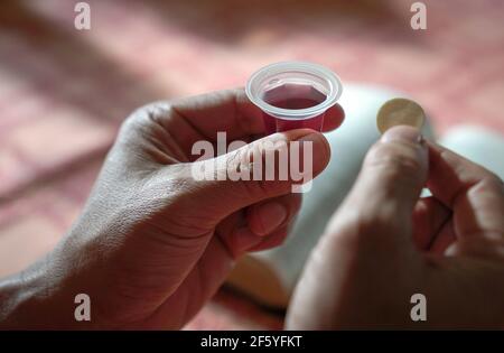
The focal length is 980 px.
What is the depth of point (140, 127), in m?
0.44
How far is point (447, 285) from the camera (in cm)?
33.5
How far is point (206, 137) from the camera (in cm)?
45.7
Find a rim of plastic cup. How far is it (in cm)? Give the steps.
Position in the image: (299, 68)
Opposite edges: (245, 89), (342, 89)
Apparent size = 342 - 245 = 97 px
Physical size ~ 4.0 cm
Depth = focal length * physical size / apparent size = 980 * 4.0 / 97 = 40.4 cm
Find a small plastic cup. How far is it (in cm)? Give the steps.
Position in the image: (294, 94)
Opposite edges: (248, 96), (342, 91)
Apparent size = sqrt((342 - 248)**2 + (96 - 91)**2) = 94 px
Physical size ~ 3.9 cm
Depth = focal length * physical size / apparent size = 980 * 3.9 / 94 = 40.7 cm
